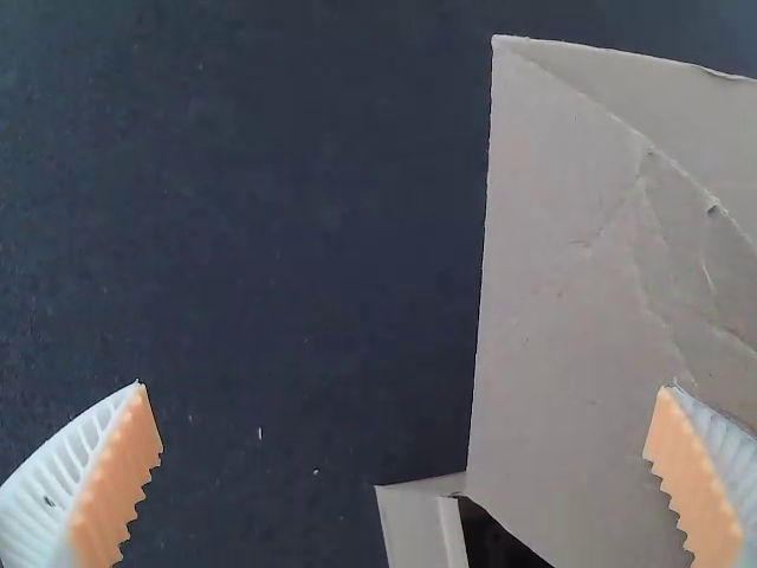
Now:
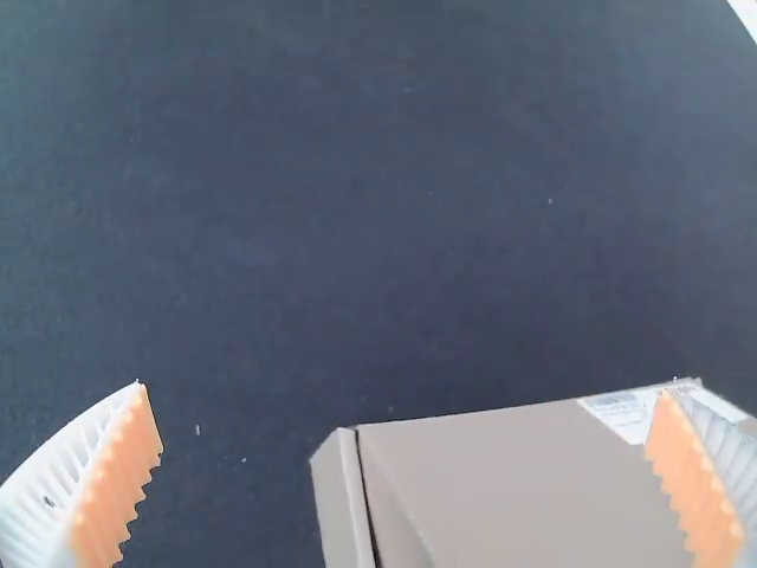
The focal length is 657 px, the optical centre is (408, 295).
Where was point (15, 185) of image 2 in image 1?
[39, 114]
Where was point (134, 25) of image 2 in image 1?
out of view
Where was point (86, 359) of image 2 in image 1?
[120, 338]
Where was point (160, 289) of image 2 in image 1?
[216, 254]
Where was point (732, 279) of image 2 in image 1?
out of view
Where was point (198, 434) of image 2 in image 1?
[257, 439]
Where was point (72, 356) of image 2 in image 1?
[102, 334]
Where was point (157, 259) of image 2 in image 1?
[215, 216]
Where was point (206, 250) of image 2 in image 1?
[276, 207]
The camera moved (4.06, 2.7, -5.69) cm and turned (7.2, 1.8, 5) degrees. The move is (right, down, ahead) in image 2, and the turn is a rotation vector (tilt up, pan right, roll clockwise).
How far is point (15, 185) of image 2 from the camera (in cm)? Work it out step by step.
In image 1: (39, 114)
Lens distortion: too large to triangulate
Depth ≈ 32.1 cm
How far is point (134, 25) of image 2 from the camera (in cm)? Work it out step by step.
In image 1: out of view, so can't triangulate
Depth ≈ 39.4 cm
